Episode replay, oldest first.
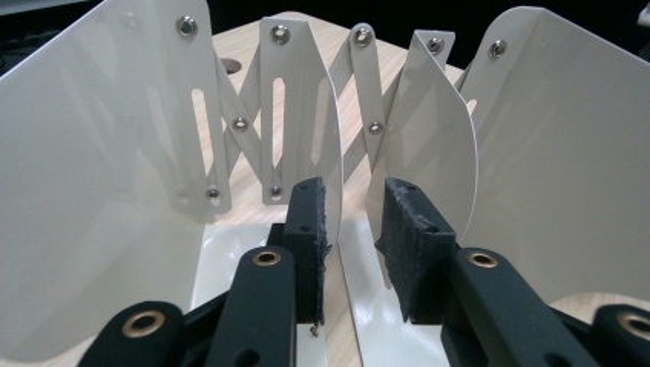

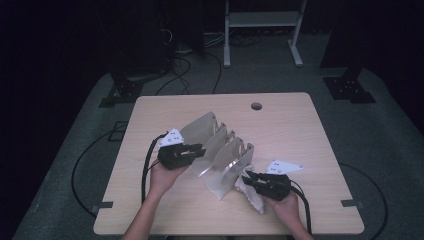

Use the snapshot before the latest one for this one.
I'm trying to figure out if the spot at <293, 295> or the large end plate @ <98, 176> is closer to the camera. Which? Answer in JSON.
{"estimate": "spot at <293, 295>"}
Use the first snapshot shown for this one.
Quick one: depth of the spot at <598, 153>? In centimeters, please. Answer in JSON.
{"estimate_cm": 15.5}
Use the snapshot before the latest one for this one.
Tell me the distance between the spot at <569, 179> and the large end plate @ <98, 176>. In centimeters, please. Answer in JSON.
{"estimate_cm": 21.6}
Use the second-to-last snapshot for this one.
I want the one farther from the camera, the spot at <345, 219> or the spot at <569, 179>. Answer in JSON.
{"estimate": "spot at <345, 219>"}
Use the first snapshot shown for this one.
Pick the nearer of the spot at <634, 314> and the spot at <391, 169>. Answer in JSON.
{"estimate": "spot at <634, 314>"}
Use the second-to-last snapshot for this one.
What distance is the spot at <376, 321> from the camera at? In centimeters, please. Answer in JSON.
{"estimate_cm": 21.9}
